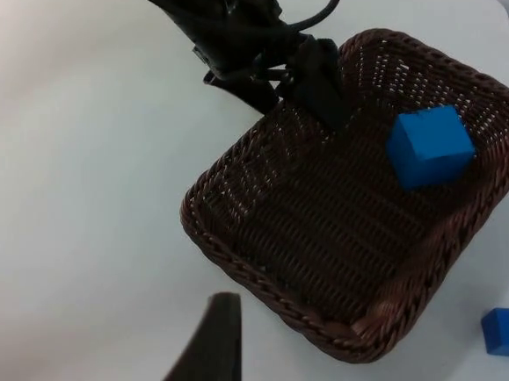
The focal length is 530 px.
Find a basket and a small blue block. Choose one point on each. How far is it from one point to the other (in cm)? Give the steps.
Basket: at (303, 213), depth ≈ 48.2 cm
Small blue block: at (430, 148), depth ≈ 45.0 cm
Difference in the image plane ≈ 11.5 cm
Depth difference = 48.2 - 45.0 = 3.2 cm
Distance = √(difference in the image plane² + depth difference²) = √(11.5² + 3.2²) = 11.9 cm
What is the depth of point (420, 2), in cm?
65.1
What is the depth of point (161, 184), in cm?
51.9
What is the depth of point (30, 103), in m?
0.580
